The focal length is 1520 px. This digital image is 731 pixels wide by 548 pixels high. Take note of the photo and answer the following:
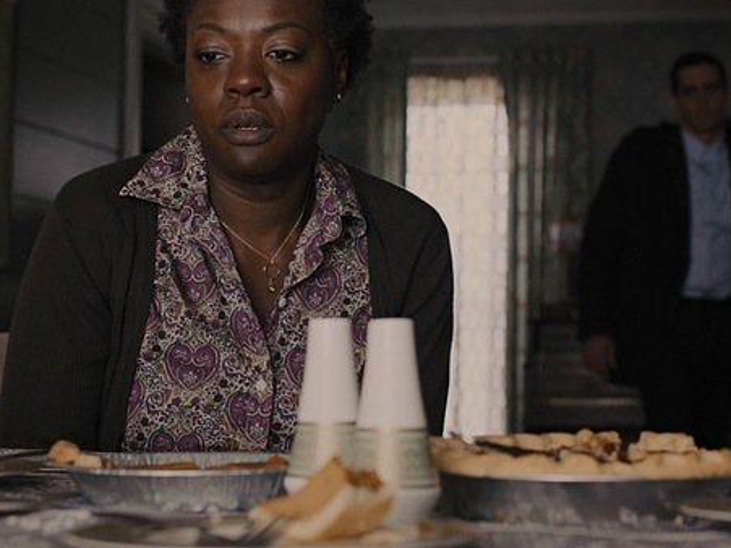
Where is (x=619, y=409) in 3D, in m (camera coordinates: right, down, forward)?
(1.05, 0.56, 6.27)

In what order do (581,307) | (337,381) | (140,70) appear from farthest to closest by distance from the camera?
(140,70)
(581,307)
(337,381)

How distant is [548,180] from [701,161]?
11.5 feet

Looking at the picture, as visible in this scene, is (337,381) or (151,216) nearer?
(337,381)

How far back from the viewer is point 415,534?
868 millimetres

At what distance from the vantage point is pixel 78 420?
1791 millimetres

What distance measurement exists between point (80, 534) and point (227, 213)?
114 cm

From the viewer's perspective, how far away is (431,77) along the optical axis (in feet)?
30.8

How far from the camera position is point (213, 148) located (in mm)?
1893

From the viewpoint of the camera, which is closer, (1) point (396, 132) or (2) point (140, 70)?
(2) point (140, 70)

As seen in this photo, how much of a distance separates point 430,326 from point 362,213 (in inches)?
7.4

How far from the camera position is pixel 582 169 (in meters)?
9.06

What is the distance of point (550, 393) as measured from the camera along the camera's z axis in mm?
6635

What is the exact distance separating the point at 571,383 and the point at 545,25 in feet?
10.6

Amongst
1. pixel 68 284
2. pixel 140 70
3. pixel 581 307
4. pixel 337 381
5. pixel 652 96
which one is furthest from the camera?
pixel 652 96

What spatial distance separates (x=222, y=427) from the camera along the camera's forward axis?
1.82m

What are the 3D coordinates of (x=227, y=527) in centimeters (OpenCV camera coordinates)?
(-8, 15, 93)

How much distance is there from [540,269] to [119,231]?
7.40 m

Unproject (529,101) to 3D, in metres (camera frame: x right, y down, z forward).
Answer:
(1.00, -1.05, 9.16)

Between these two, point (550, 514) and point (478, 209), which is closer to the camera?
point (550, 514)

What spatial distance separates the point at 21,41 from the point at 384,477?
5413 millimetres

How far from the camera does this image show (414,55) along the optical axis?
9391 millimetres

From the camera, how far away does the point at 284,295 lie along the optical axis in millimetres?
1916
